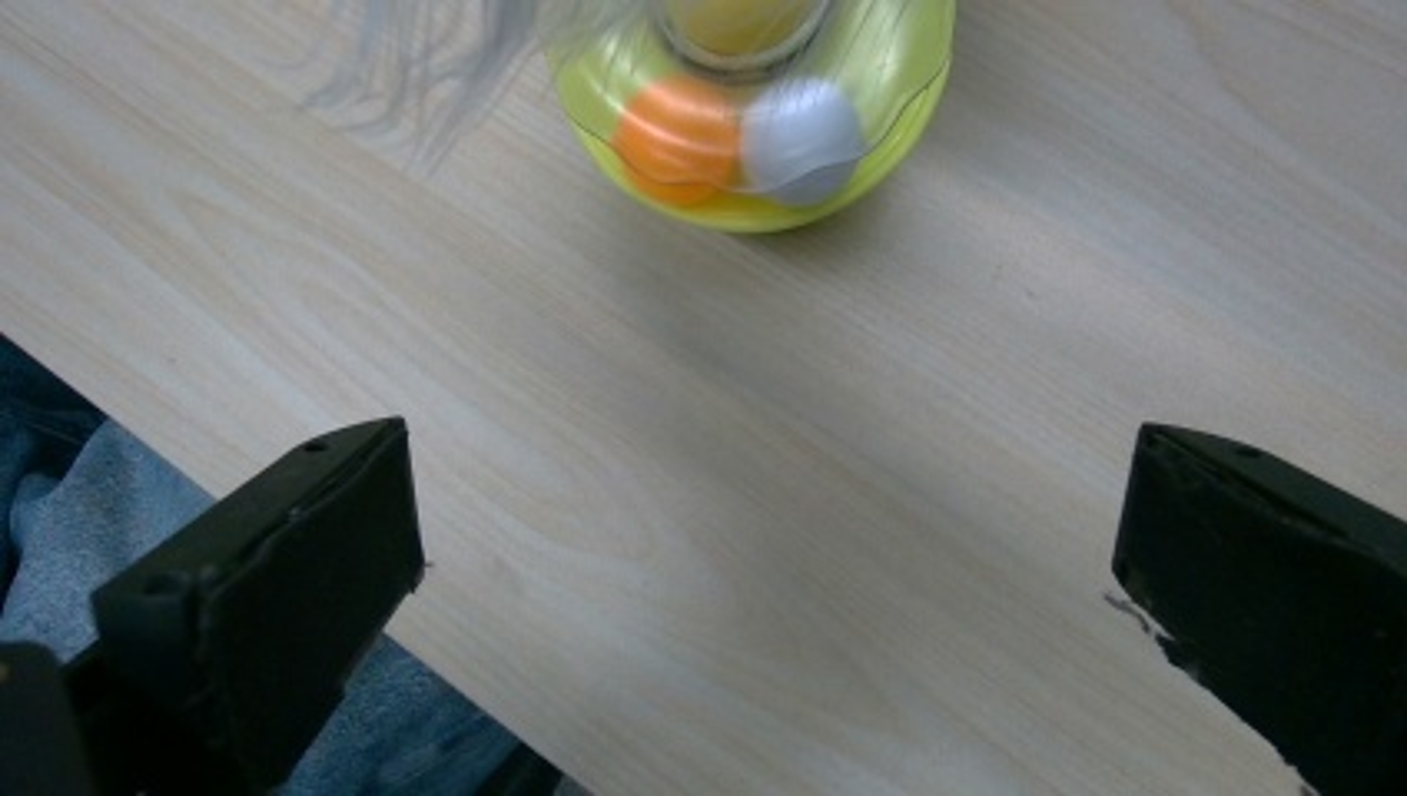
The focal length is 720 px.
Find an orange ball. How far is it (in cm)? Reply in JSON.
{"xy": [675, 140], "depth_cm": 14.3}
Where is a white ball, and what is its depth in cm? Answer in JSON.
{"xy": [804, 137], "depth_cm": 14.0}
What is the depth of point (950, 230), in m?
0.186
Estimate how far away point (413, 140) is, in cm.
20.5
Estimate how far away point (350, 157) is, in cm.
20.7
